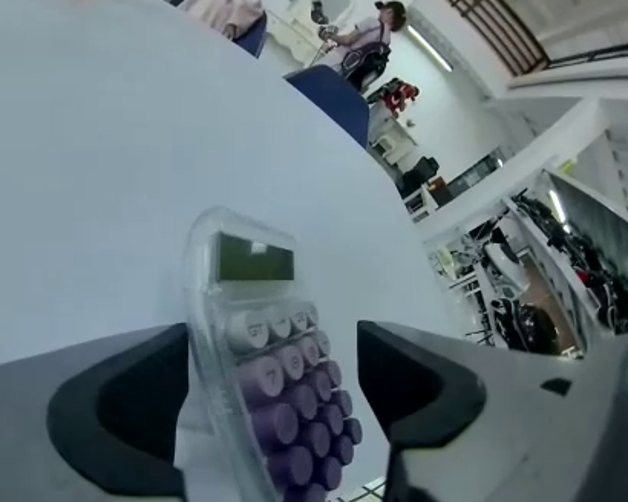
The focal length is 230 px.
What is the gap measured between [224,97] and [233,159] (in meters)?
0.13

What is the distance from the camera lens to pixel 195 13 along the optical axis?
1.704 ft

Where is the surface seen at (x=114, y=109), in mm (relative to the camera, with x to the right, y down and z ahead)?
(-171, -120, 131)

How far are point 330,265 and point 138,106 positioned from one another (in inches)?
10.19

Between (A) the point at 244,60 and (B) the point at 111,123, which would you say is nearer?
(B) the point at 111,123

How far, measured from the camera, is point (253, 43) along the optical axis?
0.67 meters

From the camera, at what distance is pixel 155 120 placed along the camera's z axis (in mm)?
161

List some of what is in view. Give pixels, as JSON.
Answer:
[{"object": "calculator", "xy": [267, 368]}]

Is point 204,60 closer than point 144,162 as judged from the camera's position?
No

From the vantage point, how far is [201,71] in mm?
248

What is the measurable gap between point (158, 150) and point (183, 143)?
0.03m

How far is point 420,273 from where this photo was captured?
1.538 feet

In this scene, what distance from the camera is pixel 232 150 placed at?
0.732 feet

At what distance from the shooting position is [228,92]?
27.3cm

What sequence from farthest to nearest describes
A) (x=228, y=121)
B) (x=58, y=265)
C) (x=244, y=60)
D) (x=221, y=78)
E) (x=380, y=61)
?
(x=380, y=61) > (x=244, y=60) > (x=221, y=78) > (x=228, y=121) > (x=58, y=265)

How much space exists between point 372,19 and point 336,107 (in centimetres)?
133.5

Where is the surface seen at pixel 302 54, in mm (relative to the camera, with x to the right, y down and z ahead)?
(-47, -2108, 1972)

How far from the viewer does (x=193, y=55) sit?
9.92 inches
